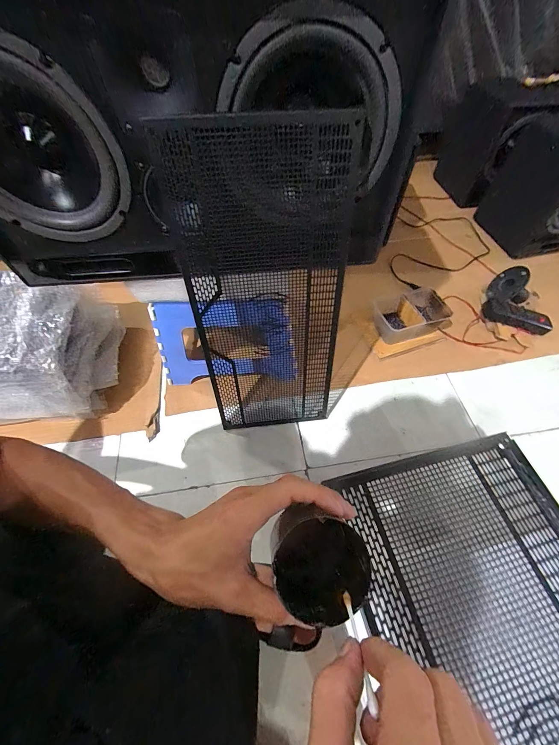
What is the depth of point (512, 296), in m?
0.752
